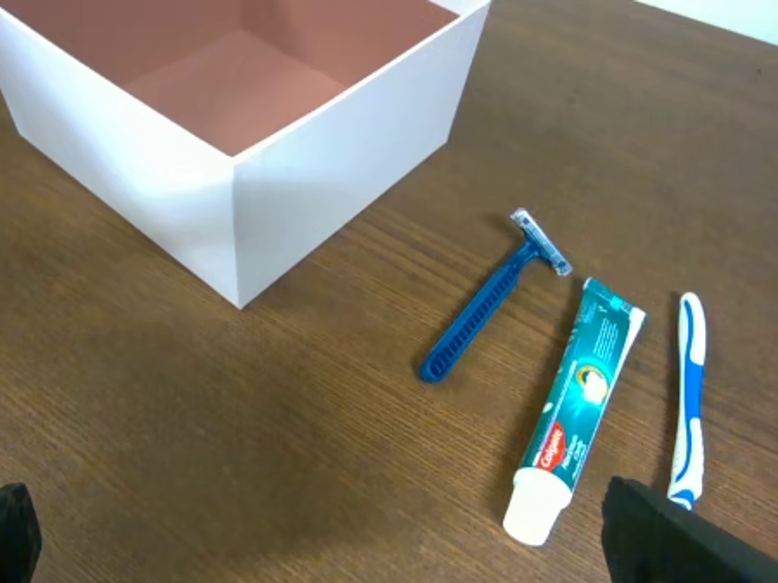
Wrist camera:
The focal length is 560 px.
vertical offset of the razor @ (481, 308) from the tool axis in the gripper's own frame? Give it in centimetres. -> Down by 4.6 centimetres
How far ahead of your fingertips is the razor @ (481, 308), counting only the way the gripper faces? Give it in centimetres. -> 18.6 centimetres
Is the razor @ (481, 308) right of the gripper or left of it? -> Right
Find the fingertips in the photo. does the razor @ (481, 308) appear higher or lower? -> Higher
